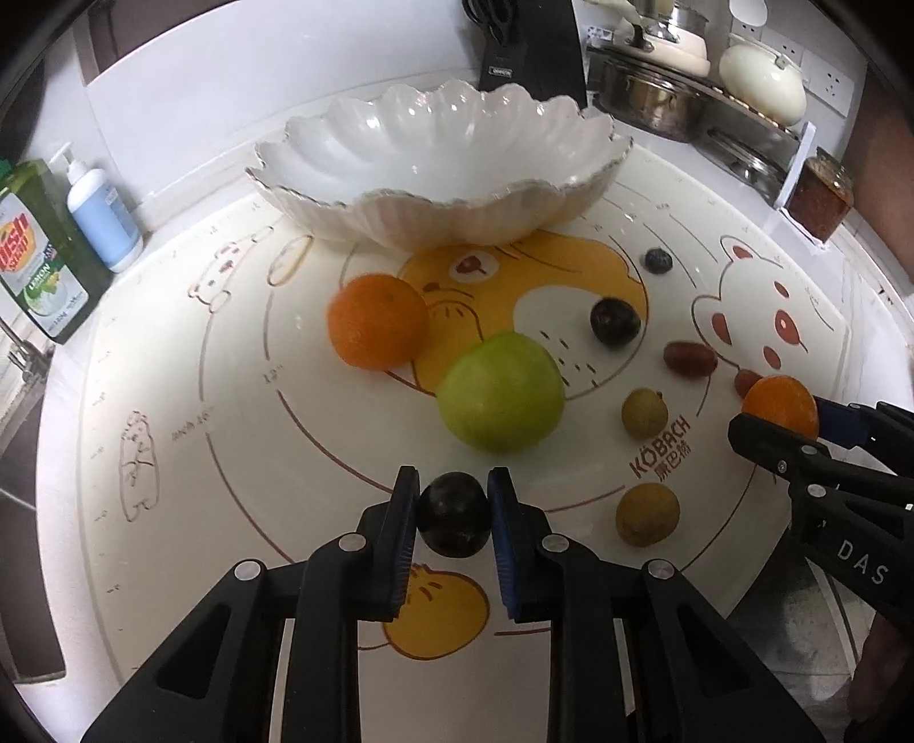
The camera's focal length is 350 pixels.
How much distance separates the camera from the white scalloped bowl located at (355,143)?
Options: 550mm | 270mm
270mm
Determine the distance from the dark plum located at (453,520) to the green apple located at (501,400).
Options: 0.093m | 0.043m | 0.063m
0.043m
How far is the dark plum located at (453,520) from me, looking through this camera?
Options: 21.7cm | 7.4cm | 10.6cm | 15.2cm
10.6cm
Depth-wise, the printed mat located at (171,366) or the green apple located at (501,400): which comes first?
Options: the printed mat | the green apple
the green apple
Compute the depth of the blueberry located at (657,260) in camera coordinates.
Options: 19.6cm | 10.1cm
19.6cm
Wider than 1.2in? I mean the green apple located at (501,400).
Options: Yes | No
Yes
